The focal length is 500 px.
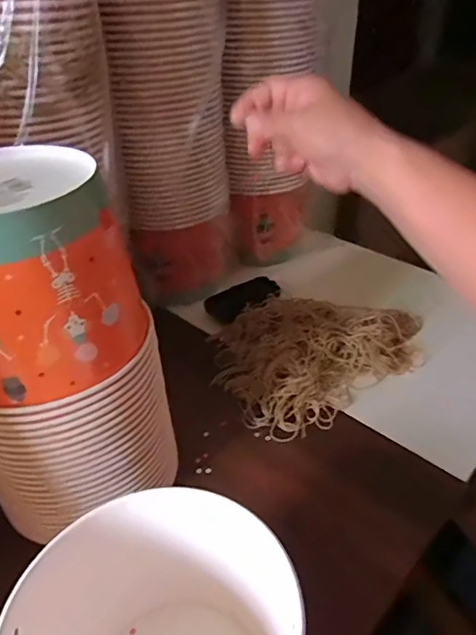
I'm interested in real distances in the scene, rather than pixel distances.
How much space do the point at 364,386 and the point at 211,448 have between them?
0.666 feet

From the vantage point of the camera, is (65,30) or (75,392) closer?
(75,392)

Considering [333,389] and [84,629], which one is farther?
[333,389]

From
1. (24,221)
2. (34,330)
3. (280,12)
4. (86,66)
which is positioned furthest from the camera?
(280,12)

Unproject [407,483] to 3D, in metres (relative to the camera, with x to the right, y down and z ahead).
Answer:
(0.169, 0.166, 0.498)

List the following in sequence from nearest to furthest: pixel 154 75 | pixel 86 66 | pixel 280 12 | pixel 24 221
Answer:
pixel 24 221, pixel 86 66, pixel 154 75, pixel 280 12

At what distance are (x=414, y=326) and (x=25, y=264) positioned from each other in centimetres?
52.4

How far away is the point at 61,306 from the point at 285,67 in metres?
0.51

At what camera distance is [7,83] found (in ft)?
1.43

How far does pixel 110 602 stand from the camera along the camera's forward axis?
0.34m

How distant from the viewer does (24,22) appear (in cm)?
42.2

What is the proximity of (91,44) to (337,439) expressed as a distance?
46.5 centimetres

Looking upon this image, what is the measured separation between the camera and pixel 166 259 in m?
0.74

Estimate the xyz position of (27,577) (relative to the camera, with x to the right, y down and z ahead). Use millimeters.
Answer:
(-121, 150, 292)

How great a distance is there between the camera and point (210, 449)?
0.54 meters

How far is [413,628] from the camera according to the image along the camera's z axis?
0.64 meters

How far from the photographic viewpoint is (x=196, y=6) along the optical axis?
0.55 meters

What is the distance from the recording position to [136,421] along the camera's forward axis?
41.6cm

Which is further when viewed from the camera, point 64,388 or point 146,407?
point 146,407

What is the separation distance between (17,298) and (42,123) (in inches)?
8.87

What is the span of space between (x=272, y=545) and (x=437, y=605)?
492mm

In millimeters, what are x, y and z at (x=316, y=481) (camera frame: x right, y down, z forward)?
(79, 165, 504)

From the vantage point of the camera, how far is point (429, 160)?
13.20 inches
